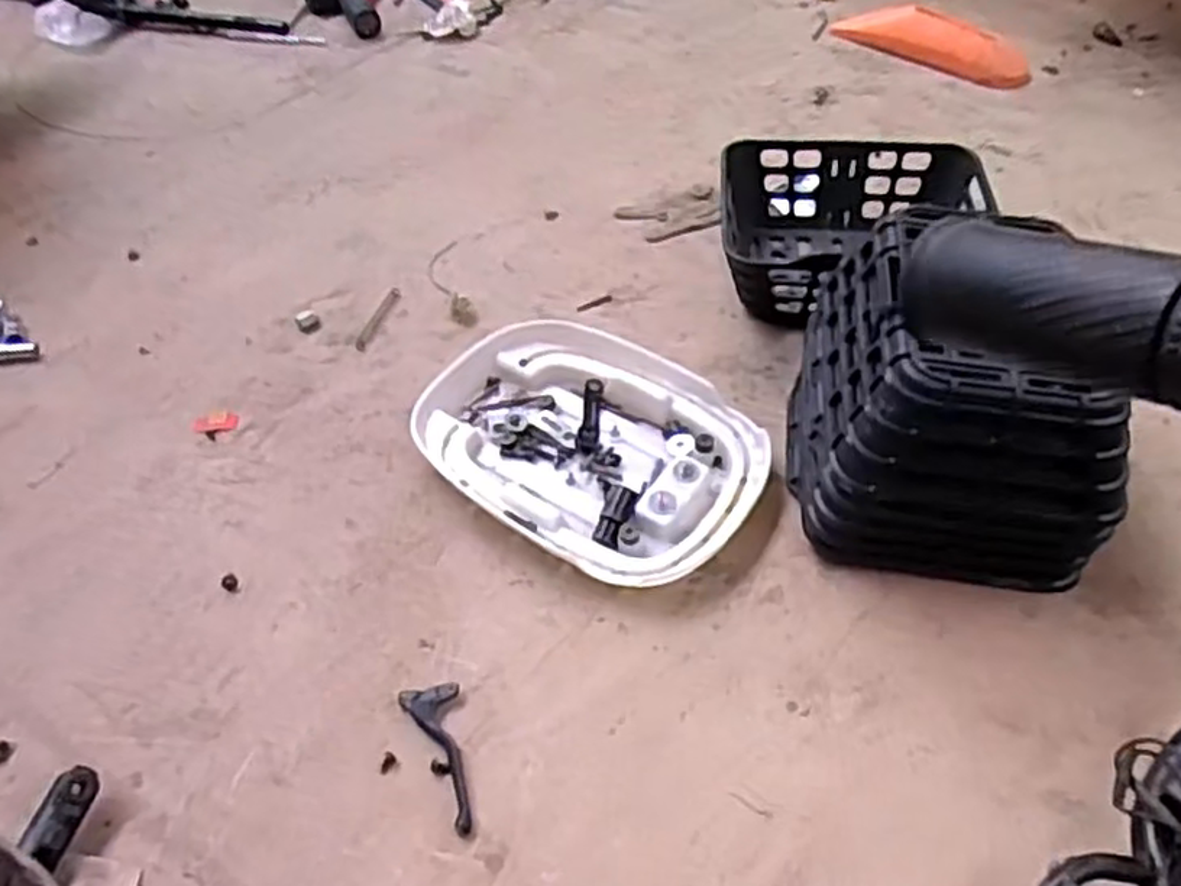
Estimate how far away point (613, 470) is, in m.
0.988
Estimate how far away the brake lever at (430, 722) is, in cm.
79.2
